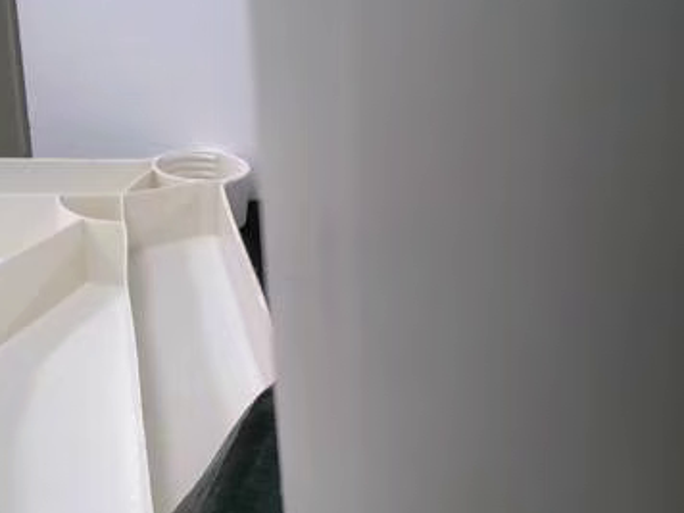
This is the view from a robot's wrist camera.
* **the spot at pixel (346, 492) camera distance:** 6.0 centimeters
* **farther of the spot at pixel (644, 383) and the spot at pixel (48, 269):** the spot at pixel (48, 269)
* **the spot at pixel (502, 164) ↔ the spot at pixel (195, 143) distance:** 44.5 centimeters
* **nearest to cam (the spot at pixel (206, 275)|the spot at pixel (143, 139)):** the spot at pixel (206, 275)
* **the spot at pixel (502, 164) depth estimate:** 4.7 centimeters
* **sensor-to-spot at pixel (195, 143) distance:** 47.7 centimeters
